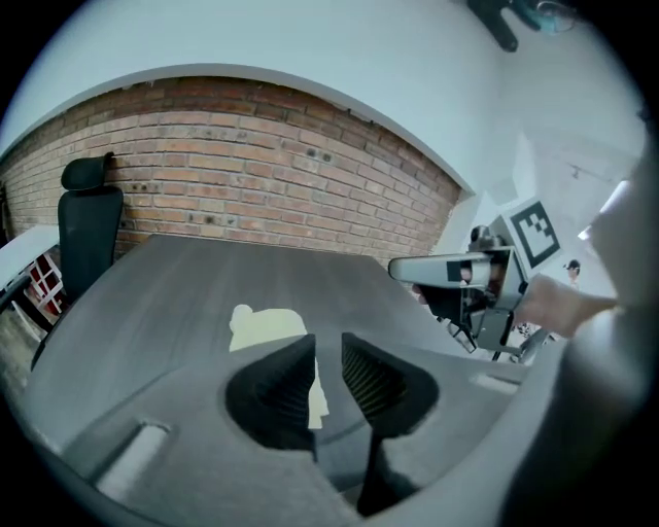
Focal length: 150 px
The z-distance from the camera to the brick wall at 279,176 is 58.3 cm.
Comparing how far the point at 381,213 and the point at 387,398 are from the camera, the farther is the point at 381,213.
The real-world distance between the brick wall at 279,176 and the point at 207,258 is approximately 42.7 cm.
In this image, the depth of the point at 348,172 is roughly 66.2 cm.
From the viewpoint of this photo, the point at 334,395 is 23.7 cm away.
